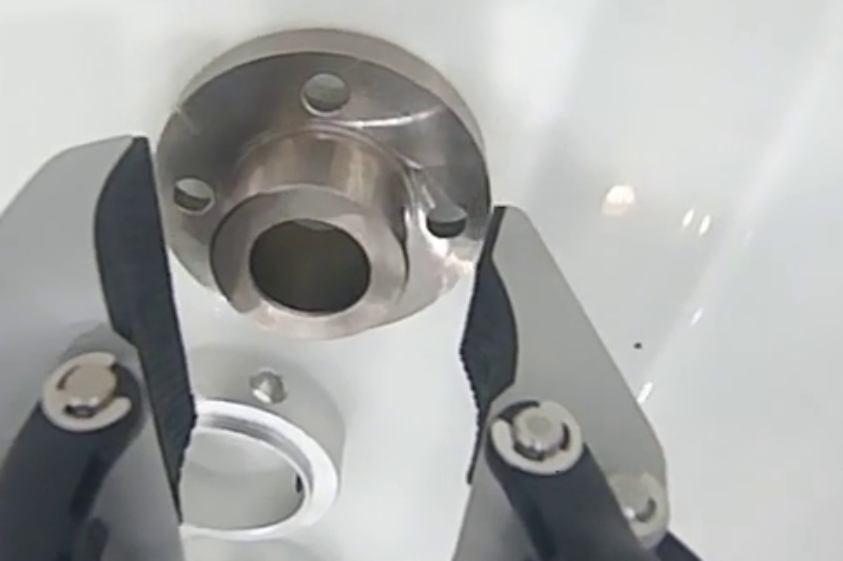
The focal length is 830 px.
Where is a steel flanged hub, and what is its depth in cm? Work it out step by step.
Location: (317, 188)
Edges: (294, 30), (351, 334)
Size in pixels = √((351 − 294)² + (334 − 30)²) = 309 px
Actual size ≈ 4.8 cm
Depth = focal length × actual size / size in pixels = 830 × 4.8 / 309 = 12.9 cm
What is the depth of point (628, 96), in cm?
12.8
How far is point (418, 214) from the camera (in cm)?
12.6
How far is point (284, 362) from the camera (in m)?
0.169
